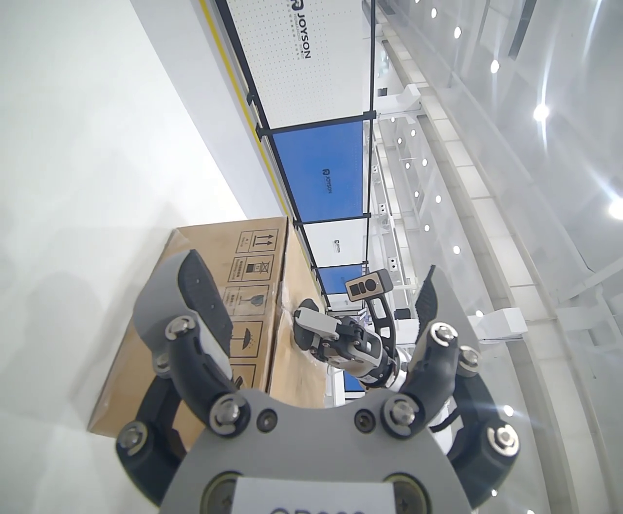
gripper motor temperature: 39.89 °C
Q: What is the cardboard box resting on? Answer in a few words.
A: a plain white surface
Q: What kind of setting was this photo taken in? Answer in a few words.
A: a bright indoor hall
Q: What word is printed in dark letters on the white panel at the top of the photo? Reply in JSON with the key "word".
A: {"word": "JOYSON"}
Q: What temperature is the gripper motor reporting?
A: The gripper motor is reporting 39.89 °C.
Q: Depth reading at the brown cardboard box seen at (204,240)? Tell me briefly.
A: Its depth is about 10.8 in.
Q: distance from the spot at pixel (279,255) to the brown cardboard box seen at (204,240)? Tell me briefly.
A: I get 3.9 in.
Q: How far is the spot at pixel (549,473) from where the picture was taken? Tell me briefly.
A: Its depth is about 168.4 in.
